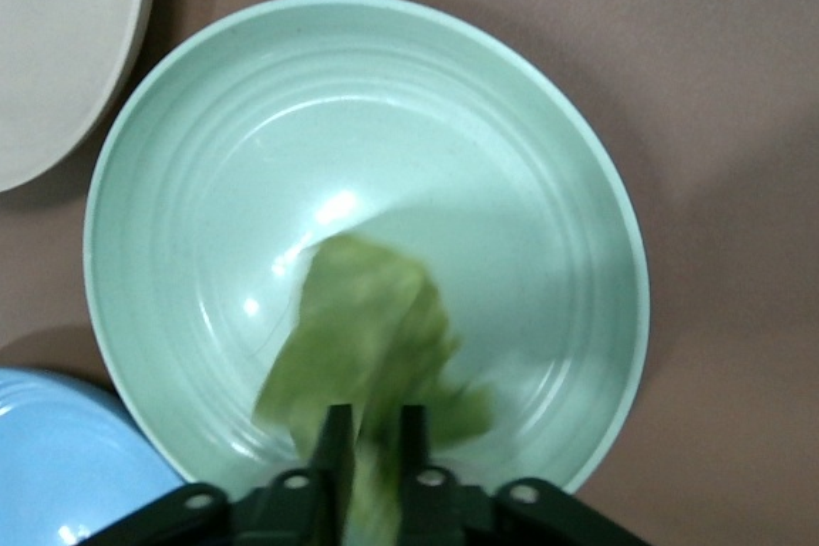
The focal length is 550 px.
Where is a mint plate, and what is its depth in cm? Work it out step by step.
Pixel: (182, 131)
Endpoints: (84, 248), (640, 239)
Size in pixels = sqrt((640 - 84)**2 + (248 - 239)**2) = 556 px
True size ~ 18.4 cm
Depth = focal length * true size / size in pixels = 550 * 18.4 / 556 = 18.2 cm
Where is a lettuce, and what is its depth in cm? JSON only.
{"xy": [367, 337], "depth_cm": 17.8}
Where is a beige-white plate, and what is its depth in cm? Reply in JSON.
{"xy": [34, 31], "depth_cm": 20.5}
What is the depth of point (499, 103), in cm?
16.3
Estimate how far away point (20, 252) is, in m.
0.24
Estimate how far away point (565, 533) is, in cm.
9.7
